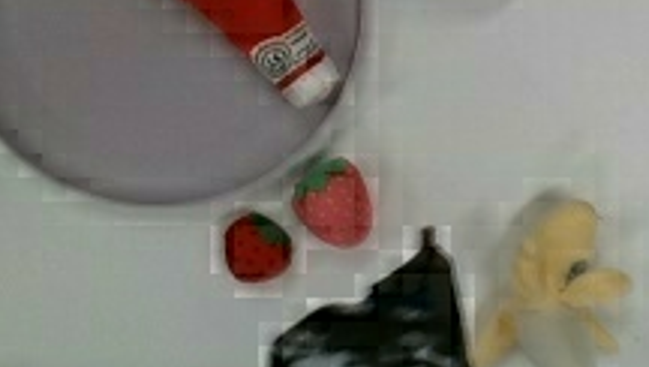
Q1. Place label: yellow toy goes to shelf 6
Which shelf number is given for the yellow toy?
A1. Shelf 6

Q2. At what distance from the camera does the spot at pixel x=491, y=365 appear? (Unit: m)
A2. 0.577

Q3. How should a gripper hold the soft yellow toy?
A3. Gently, without squeezing hard

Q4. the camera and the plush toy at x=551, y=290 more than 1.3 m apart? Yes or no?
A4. No.

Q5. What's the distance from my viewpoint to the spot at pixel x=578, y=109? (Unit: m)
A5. 0.565

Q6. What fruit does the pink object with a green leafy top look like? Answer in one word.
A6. Strawberry

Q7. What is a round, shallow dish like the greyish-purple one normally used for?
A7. It is normally used for holding or serving food.

